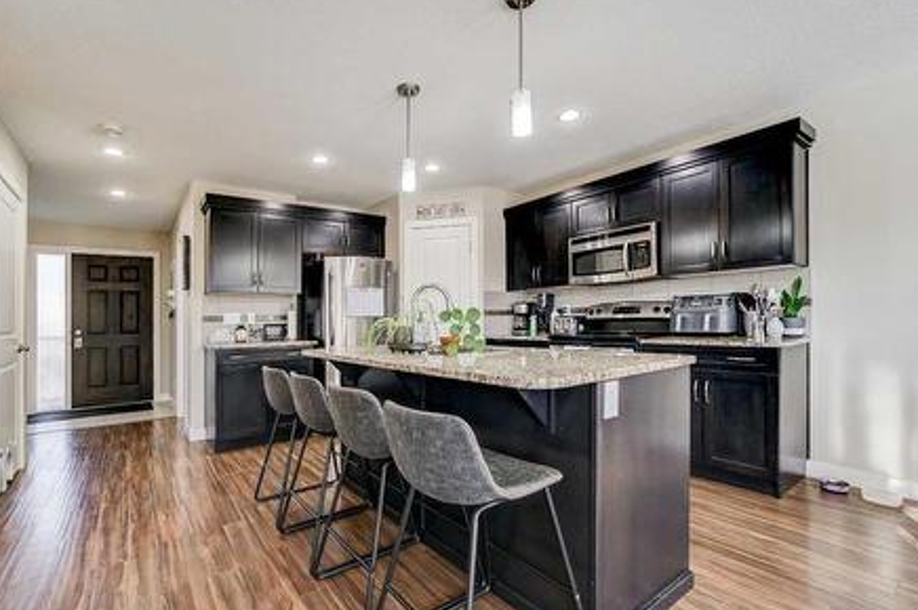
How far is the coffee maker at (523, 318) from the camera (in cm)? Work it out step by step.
Edges: (525, 301), (525, 336)
Actual span ≈ 38.5 cm
Span in the image = 336 - 301 = 35 px
Focal length ≈ 460 px
Depth = focal length · actual span / span in the image = 460 · 38.5 / 35 = 506.0 cm
